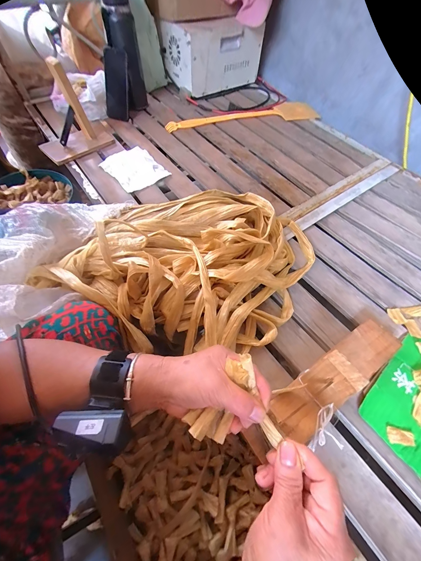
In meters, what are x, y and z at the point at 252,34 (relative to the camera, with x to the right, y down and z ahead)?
(0.141, -0.829, 0.781)

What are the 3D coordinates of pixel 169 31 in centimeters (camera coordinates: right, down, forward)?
(-13.3, -80.6, 75.0)

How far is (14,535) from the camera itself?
0.281 m

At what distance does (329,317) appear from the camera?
1.327 feet

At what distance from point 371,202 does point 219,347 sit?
0.578 metres

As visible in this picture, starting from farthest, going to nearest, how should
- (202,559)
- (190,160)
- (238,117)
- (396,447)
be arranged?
(238,117) → (190,160) → (202,559) → (396,447)

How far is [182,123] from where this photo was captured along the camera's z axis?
726 millimetres

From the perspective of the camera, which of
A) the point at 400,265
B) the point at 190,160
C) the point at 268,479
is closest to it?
the point at 268,479

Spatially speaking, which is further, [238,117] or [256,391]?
[238,117]

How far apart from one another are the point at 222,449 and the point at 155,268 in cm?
36.2

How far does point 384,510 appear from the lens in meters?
0.275

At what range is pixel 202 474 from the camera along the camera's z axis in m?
0.403

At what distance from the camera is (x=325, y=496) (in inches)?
7.51

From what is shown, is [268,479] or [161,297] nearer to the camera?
[268,479]

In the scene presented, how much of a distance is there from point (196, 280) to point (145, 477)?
1.188 ft

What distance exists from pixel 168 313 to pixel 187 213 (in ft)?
0.746

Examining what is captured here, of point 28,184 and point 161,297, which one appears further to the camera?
point 28,184

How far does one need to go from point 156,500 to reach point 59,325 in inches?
13.08

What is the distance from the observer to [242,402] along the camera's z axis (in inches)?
8.81

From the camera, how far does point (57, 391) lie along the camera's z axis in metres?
0.237

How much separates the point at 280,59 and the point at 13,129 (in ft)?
3.236

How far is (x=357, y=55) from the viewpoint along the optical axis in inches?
27.21

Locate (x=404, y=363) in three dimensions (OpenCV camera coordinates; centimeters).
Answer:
(30.0, 12.8, 35.8)
